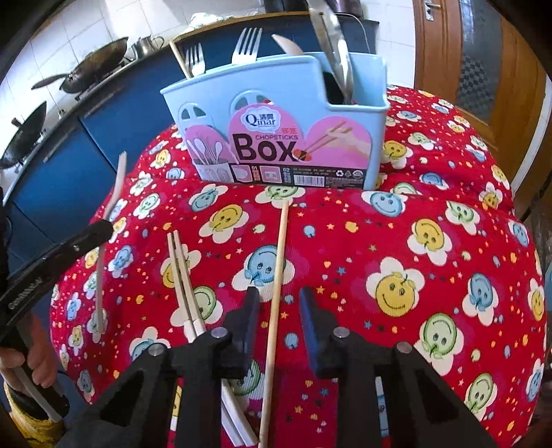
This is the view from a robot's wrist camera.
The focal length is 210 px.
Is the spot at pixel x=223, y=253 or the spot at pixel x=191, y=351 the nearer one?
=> the spot at pixel x=191, y=351
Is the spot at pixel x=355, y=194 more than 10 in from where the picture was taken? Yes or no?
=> no
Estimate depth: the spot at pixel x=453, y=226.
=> 4.8 in
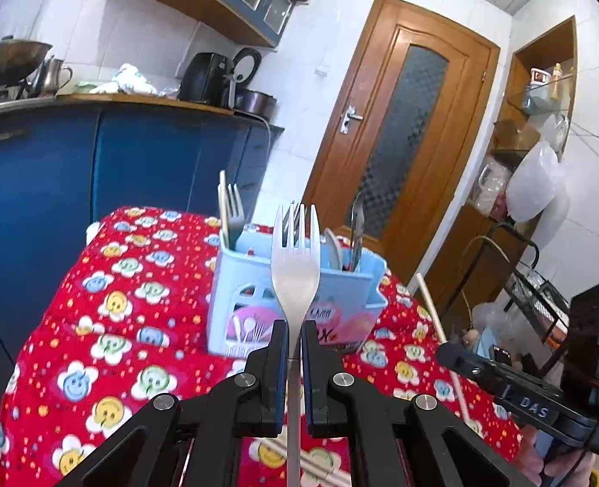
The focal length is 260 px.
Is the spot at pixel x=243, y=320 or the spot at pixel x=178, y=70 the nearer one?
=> the spot at pixel x=243, y=320
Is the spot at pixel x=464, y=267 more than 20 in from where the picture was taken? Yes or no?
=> yes
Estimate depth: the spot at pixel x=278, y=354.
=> 3.6 in
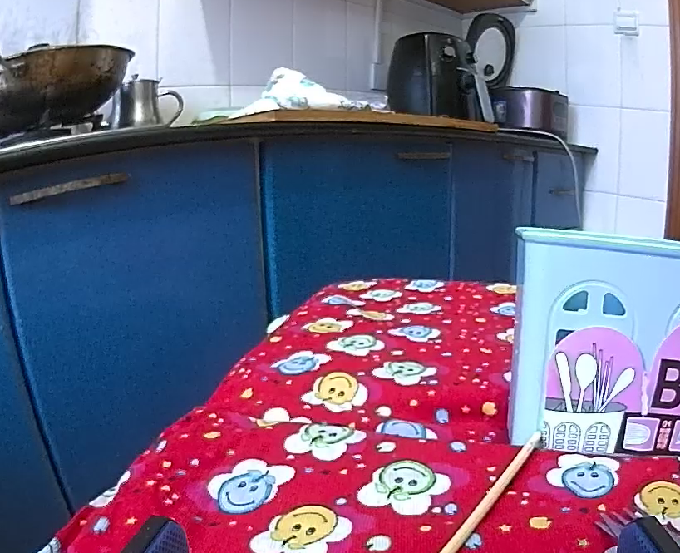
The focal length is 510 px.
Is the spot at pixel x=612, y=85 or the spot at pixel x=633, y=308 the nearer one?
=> the spot at pixel x=633, y=308
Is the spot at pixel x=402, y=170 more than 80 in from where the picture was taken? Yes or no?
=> no
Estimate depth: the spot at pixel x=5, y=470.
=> 20.2 in
